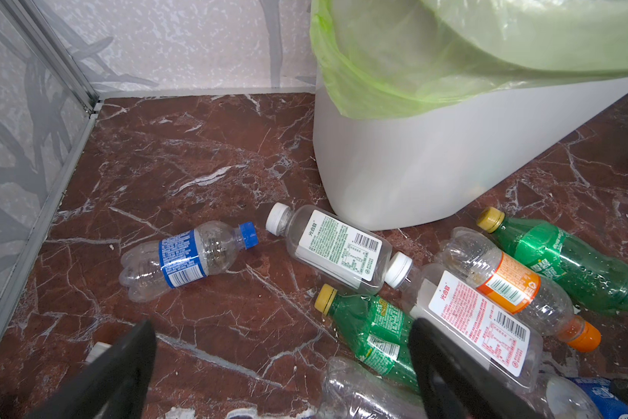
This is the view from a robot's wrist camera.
If a bug swapped left and right in a detector, which object would it wrongly call the left one, the blue-labelled bottle at pixel (x=166, y=263) or the green-labelled bottle at pixel (x=372, y=324)?
The green-labelled bottle.
Gripper shoves the green-labelled bottle at pixel (x=372, y=324) sideways, camera view: which way does it go, left or right?
Right.
